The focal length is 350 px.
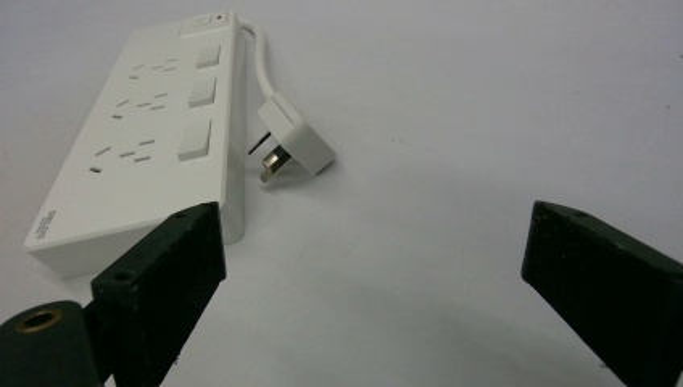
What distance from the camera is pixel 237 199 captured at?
0.165m

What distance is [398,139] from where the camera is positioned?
7.58 inches

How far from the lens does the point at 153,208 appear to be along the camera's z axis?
14.7 cm

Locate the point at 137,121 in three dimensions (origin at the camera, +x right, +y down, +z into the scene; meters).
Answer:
(-0.113, -0.040, 0.193)

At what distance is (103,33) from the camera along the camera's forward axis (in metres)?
0.354

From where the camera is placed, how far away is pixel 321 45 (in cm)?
27.6

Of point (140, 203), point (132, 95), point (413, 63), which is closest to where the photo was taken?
point (140, 203)

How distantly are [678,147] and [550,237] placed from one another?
138 millimetres

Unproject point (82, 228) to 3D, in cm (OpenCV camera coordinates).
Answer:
(-10.8, 1.5, 14.6)

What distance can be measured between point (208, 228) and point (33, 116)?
27.2cm

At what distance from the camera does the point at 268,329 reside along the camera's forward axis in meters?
0.133

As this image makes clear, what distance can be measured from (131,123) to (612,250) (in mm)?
217

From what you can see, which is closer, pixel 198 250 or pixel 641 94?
pixel 198 250

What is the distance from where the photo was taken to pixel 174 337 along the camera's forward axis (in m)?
0.069

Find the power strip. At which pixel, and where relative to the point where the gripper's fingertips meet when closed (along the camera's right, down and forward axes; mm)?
(145, 145), offset (-108, -31, 65)

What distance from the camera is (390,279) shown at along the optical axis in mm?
140

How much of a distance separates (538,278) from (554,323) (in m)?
0.046

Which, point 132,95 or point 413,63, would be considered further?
point 413,63
